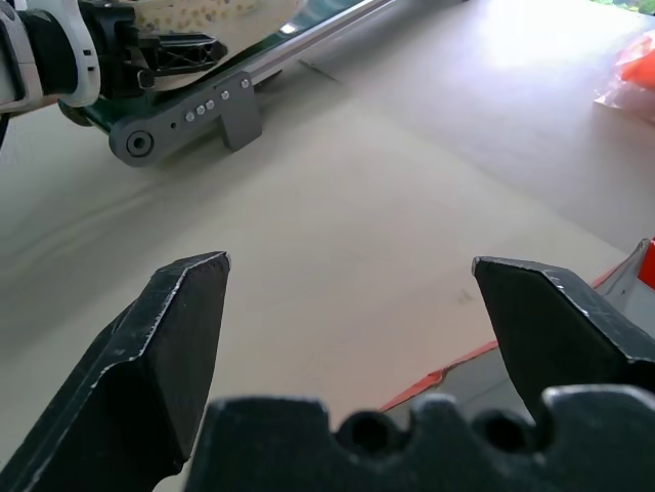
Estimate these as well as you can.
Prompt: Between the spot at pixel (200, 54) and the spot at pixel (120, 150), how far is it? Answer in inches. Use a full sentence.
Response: Measured point to point, the spot at pixel (120, 150) and the spot at pixel (200, 54) are 3.4in apart.

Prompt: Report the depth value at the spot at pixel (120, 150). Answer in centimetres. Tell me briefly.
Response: The spot at pixel (120, 150) sits 27.8cm from the camera.

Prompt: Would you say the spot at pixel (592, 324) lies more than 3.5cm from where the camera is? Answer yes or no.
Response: Yes

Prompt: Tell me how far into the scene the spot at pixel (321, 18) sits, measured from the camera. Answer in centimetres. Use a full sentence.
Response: In camera coordinates, the spot at pixel (321, 18) has a depth of 38.0cm.

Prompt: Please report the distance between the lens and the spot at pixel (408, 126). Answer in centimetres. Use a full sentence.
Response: From the lens, the spot at pixel (408, 126) is about 35.1cm away.

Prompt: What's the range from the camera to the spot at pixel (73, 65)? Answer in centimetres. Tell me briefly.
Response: The depth of the spot at pixel (73, 65) is 23.6cm.

